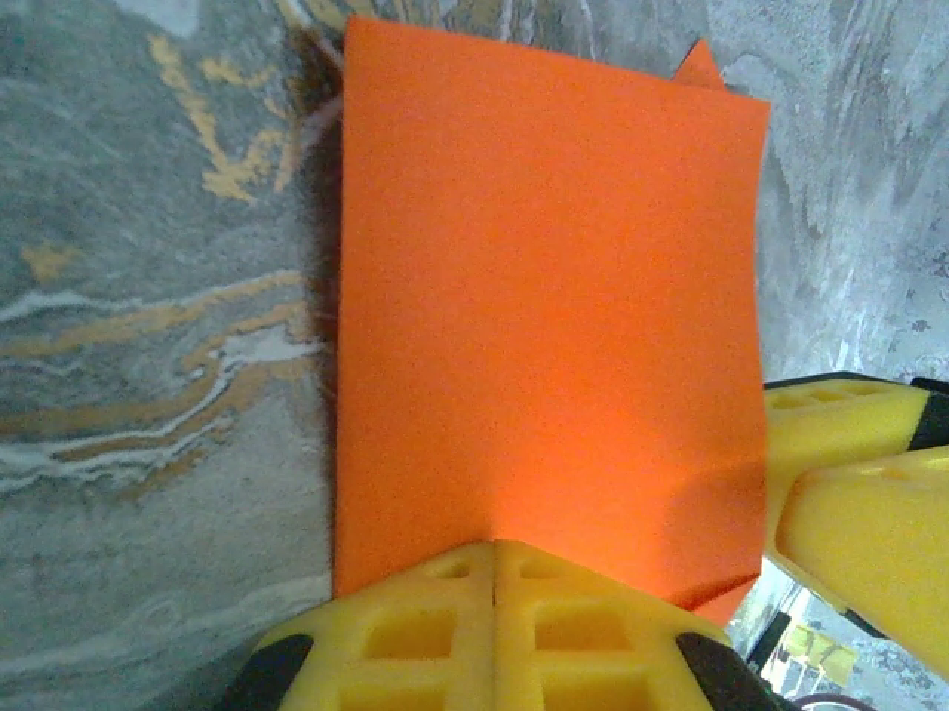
The tool-frame vertical offset from the gripper line to the orange sheet at (552, 376) comes out to 0.03 m up.
In camera coordinates, the orange sheet at (552, 376) has a depth of 0.09 m.
For the fingers to line up with the orange sheet at (552, 376), the hand should shift 0.01 m right.
